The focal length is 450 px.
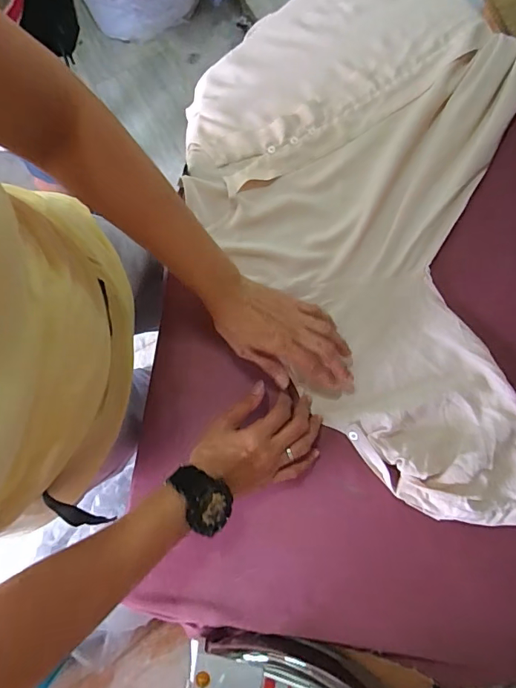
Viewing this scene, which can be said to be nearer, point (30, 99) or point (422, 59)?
point (30, 99)

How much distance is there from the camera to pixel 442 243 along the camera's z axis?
0.538m

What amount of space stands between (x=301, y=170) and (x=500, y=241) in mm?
261

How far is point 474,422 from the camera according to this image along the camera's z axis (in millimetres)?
517

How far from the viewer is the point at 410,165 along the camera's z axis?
546 mm

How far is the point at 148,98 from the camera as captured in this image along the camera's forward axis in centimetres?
138.6

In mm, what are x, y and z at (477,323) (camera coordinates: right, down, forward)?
(260, -25, 528)

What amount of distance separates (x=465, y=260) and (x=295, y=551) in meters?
0.388

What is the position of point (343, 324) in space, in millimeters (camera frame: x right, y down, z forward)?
(103, -25, 540)

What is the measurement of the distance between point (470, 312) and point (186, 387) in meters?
0.354

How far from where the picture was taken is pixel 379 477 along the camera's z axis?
0.517m

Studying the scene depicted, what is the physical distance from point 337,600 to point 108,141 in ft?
1.635

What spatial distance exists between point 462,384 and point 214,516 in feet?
1.017

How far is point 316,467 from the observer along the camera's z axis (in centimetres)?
52.6

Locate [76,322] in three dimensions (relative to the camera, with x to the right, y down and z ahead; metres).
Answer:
(-0.141, -0.018, 0.349)

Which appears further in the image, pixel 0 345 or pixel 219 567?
pixel 219 567

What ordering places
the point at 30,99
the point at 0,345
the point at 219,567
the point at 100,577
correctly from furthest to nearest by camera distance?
1. the point at 219,567
2. the point at 100,577
3. the point at 30,99
4. the point at 0,345

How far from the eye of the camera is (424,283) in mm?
534

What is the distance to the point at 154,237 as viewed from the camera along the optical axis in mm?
409

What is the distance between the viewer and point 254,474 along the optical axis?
473 millimetres

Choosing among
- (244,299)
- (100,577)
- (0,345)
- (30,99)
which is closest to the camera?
(0,345)

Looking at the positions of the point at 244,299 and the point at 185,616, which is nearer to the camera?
the point at 244,299

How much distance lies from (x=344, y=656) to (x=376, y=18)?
79.7 cm
